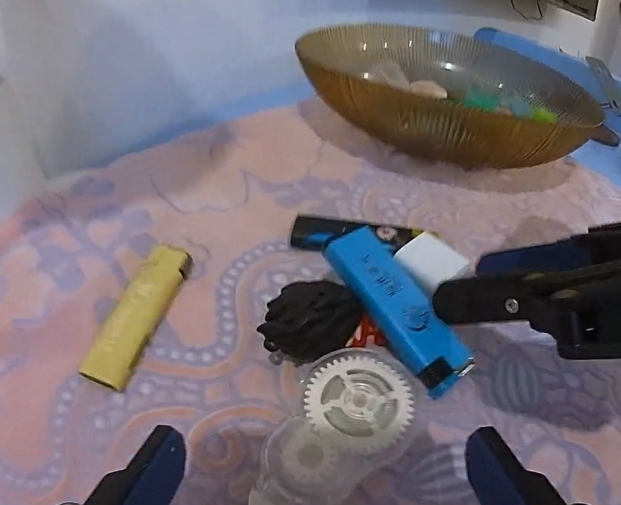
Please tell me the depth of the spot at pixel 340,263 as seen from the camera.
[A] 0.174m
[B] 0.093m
A
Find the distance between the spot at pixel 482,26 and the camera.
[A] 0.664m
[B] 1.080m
A
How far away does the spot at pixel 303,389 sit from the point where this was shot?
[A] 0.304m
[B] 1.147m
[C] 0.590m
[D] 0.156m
D
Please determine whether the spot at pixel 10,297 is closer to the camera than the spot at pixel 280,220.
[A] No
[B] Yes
B
